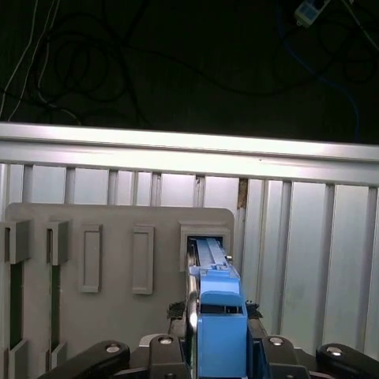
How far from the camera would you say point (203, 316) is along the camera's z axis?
0.127m

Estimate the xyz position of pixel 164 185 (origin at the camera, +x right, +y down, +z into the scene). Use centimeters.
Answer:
(-2.3, -0.4, 28.6)

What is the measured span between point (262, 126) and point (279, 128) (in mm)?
59

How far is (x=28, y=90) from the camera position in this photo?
3.663 feet

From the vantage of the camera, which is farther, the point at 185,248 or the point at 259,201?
the point at 259,201

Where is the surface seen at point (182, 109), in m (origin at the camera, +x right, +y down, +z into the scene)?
(-0.024, -0.284, 1.113)

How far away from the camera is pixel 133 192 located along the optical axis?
0.286 metres

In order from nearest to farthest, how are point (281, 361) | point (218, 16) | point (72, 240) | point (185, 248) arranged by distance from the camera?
point (281, 361), point (185, 248), point (72, 240), point (218, 16)

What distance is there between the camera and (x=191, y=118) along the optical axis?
1.114 m

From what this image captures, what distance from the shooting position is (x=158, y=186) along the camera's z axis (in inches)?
11.34

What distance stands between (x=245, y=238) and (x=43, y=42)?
45.72 inches

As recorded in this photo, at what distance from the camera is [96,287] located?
0.270 metres

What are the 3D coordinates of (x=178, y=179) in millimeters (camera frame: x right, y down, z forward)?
(-10, -9, 286)

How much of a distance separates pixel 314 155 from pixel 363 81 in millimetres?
1032

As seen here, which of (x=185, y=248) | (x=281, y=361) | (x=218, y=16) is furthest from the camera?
(x=218, y=16)

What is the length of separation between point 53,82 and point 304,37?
2.976 ft

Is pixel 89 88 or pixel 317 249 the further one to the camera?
pixel 89 88

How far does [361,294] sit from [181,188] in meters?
0.194

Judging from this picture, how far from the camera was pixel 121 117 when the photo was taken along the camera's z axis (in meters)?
1.114

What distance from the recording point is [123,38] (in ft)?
3.629

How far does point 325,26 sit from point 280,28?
15.9 cm

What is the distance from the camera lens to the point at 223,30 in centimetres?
110.5

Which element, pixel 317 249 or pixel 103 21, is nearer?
pixel 317 249
